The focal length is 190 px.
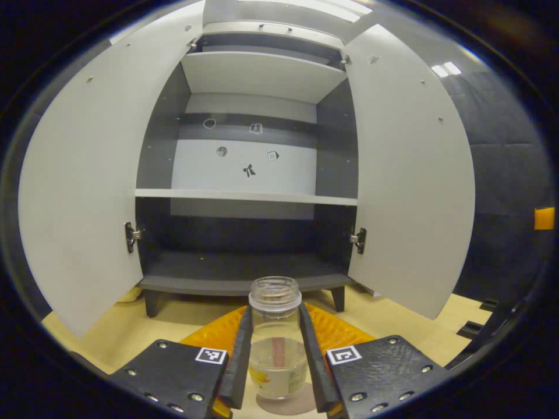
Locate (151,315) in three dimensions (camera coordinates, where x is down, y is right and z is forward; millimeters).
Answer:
(297, -315, 305)

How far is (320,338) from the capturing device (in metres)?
0.088

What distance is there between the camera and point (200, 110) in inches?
20.87

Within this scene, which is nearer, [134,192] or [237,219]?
[134,192]

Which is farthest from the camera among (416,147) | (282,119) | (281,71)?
(282,119)

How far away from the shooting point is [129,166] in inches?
9.68

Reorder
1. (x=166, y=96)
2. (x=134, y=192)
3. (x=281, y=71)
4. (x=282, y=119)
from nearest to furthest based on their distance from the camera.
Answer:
(x=134, y=192), (x=166, y=96), (x=281, y=71), (x=282, y=119)

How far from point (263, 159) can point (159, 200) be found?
0.367m

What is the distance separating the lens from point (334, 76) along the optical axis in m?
0.428

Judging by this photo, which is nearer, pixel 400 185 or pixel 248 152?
pixel 400 185

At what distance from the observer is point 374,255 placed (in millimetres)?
334

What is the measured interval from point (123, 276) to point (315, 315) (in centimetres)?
31.4

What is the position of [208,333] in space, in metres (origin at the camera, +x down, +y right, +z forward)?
(0.091, -0.046, 0.089)

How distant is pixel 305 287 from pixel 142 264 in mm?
359

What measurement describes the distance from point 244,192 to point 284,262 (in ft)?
0.946

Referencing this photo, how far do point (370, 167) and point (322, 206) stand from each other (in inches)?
9.38

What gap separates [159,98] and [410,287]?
679mm

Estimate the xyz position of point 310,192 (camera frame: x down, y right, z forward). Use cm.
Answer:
(-7.0, 11.3, 67.8)

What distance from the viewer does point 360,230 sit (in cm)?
38.9

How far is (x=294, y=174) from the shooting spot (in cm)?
65.2

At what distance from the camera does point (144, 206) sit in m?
0.322

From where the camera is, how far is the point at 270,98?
592 mm

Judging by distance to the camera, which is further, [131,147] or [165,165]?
[165,165]
